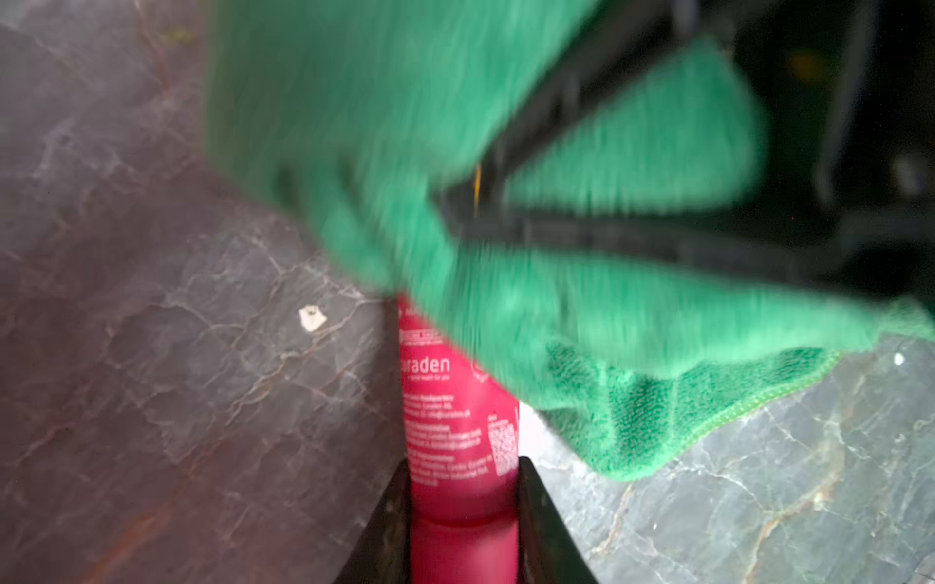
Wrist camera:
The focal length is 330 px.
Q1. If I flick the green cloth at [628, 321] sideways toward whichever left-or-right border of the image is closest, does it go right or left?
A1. Right

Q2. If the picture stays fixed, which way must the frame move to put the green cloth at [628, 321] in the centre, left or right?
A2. Right

